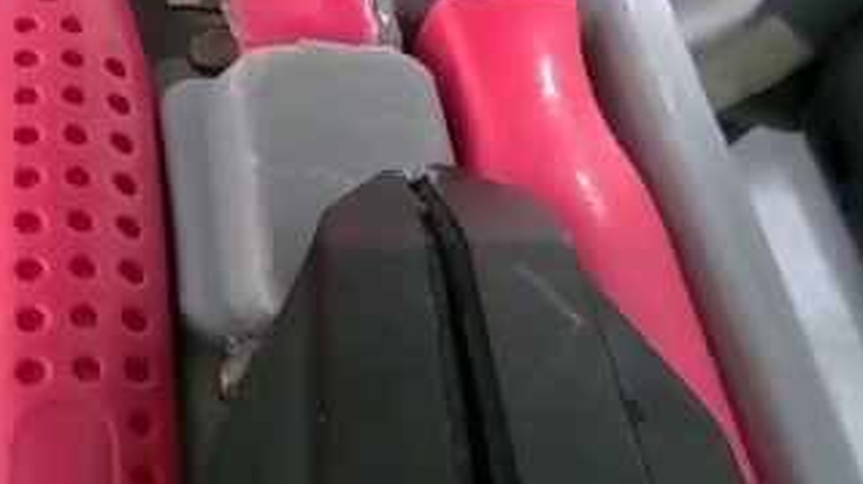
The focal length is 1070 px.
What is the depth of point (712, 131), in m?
0.12
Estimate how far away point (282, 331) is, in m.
0.08
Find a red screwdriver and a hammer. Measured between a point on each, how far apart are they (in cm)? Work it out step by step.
Red screwdriver: at (547, 101), depth ≈ 11.5 cm
Hammer: at (52, 344), depth ≈ 9.4 cm
Offset in the image plane ≈ 5.3 cm
Depth offset = 11.5 - 9.4 = 2.1 cm
Distance = sqrt(offset in the image plane^2 + depth offset^2) = sqrt(5.3^2 + 2.1^2) = 5.7 cm
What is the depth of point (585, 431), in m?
0.06
